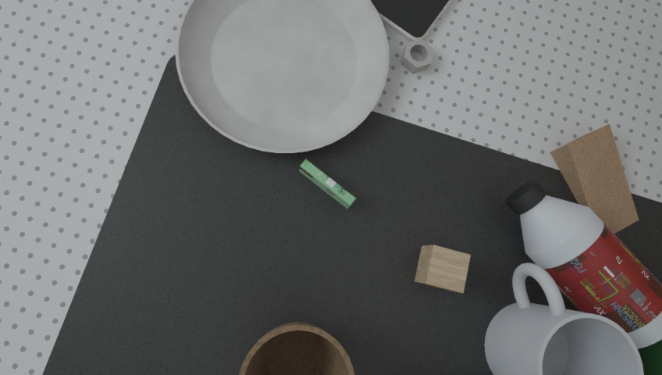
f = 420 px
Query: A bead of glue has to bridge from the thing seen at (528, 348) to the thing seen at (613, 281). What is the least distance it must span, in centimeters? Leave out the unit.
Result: 0.9
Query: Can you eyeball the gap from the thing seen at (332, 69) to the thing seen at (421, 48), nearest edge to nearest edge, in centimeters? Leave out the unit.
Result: 1.8
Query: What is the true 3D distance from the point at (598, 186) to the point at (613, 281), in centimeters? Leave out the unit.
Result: 9.9
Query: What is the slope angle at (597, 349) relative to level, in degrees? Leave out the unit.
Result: 90
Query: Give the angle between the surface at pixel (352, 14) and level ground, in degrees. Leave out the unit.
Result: 30
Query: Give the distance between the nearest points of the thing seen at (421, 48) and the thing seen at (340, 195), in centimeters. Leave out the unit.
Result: 13.2
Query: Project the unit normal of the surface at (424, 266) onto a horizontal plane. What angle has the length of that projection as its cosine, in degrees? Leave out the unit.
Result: 0
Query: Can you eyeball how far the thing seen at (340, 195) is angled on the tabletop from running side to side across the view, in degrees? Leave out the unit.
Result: 38
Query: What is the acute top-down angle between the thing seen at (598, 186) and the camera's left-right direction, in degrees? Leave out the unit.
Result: 64
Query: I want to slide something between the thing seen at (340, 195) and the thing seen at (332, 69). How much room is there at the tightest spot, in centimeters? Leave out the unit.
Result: 0.6
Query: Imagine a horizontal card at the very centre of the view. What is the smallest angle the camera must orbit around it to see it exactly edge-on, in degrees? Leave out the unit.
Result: 79
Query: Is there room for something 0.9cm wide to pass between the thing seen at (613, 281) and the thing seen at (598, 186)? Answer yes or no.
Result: Yes.
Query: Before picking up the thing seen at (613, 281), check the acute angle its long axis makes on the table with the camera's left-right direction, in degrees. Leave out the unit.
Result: 48
